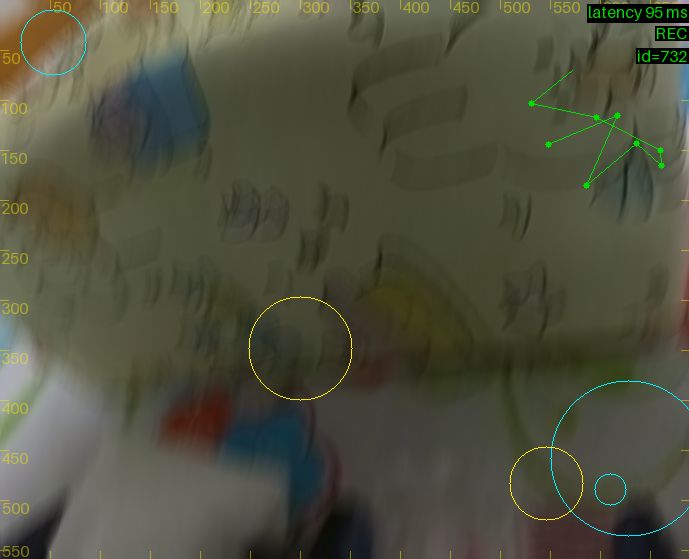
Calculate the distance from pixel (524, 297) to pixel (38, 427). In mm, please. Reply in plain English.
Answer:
191 millimetres or so.
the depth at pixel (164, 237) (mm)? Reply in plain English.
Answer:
Pixel (164, 237) sits about 142 millimetres away.
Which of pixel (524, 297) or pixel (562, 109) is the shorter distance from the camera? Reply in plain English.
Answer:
Pixel (562, 109), I think.
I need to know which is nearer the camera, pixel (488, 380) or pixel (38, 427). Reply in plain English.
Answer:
Pixel (488, 380), I think.
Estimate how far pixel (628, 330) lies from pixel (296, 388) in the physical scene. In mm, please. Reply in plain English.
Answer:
Close to 92 millimetres.
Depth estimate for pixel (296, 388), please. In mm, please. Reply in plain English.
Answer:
The depth is 177 millimetres.
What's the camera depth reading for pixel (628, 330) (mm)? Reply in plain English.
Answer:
It's 134 millimetres away.
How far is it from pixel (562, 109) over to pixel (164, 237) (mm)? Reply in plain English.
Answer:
90 millimetres
